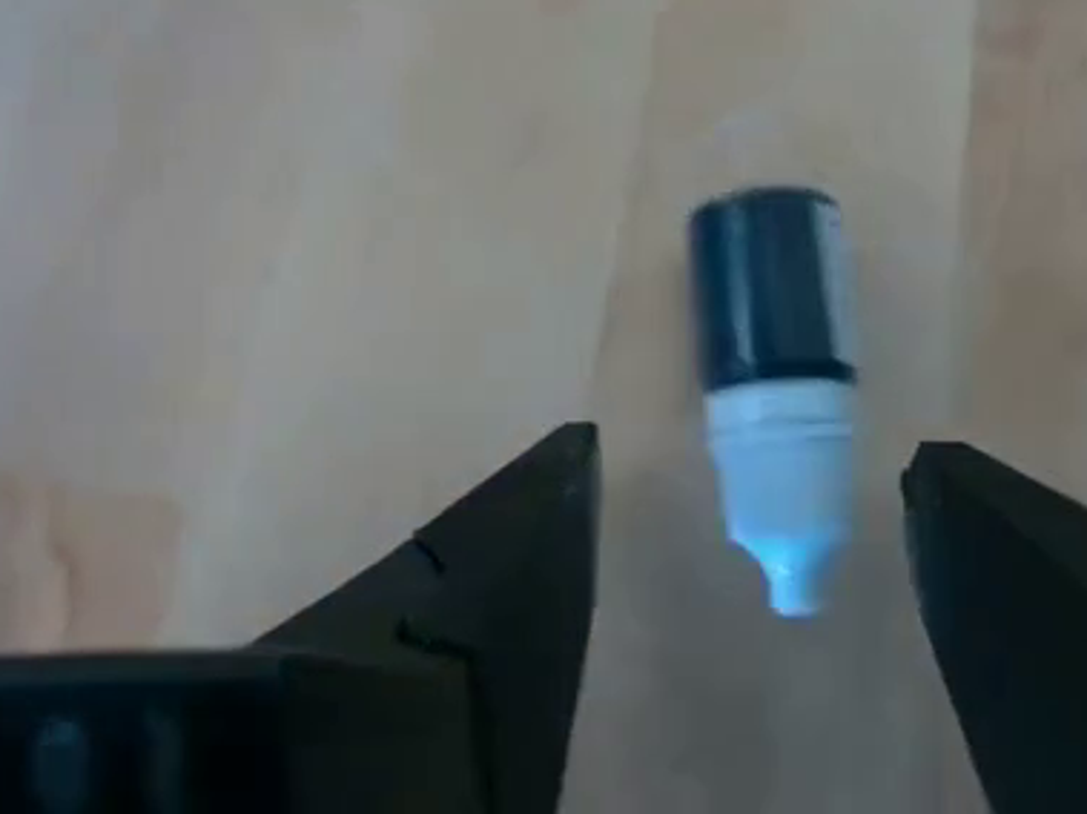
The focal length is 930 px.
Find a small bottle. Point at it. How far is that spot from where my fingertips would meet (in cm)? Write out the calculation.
Where the fingertips would meet: pixel (762, 471), depth ≈ 11.0 cm
Small bottle: pixel (767, 245), depth ≈ 11.4 cm
Ahead = object depth - fingertip depth = 11.4 - 11.0 = 0.4 cm
Right of the fingertips ≈ 0.1 cm
Down from the fingertips ≈ -2.7 cm
Straight-line distance = sqrt(ahead^2 + right^2 + down^2) = sqrt(0.4^2 + 0.1^2 + (-2.7)^2) = 2.7 cm
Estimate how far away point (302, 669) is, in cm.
3.6
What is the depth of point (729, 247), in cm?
11.5
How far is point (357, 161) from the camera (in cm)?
13.2
